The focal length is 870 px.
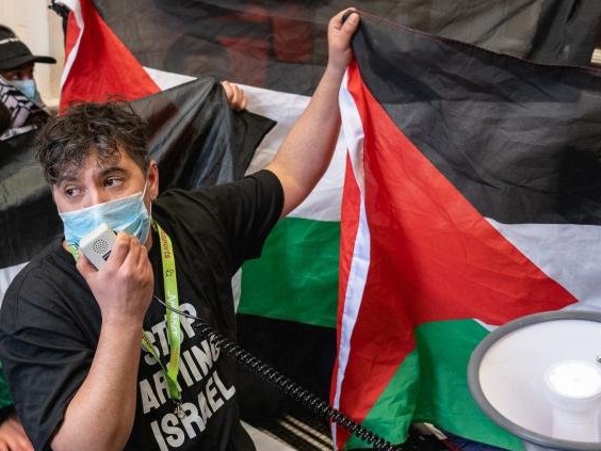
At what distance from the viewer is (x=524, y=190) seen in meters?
1.60

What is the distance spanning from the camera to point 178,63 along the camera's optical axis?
2.06 meters

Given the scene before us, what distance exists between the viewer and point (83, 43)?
7.06 feet

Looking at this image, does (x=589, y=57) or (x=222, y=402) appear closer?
(x=222, y=402)

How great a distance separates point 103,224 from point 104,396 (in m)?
0.25

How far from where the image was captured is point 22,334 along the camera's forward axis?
49.5 inches

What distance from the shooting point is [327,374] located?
2246 mm

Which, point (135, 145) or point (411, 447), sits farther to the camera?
point (411, 447)

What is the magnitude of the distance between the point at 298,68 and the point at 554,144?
0.64 metres

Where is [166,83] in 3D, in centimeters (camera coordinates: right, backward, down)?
(-32, -207, -34)

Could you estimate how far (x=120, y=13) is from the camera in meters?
2.09

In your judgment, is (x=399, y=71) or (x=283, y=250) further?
(x=283, y=250)

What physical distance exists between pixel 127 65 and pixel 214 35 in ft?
0.81

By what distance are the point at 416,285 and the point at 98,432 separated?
0.76 meters

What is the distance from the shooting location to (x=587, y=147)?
154 cm

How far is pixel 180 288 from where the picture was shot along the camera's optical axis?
1419 millimetres

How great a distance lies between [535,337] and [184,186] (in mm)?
1037

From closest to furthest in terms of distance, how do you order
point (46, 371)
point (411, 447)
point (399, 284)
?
point (46, 371), point (399, 284), point (411, 447)

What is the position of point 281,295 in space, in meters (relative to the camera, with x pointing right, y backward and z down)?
(-0.05, -2.05, 0.16)

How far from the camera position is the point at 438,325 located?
5.69 ft

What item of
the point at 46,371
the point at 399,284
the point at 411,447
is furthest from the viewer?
the point at 411,447

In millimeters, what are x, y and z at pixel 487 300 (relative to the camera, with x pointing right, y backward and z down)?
(338, -1660, 136)

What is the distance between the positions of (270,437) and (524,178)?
105cm
